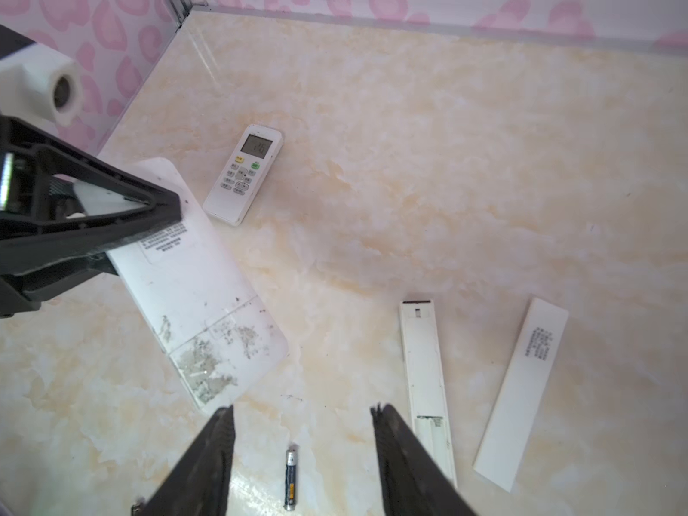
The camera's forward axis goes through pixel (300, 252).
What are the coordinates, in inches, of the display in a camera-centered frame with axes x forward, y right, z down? (14.8, -2.2, -5.4)
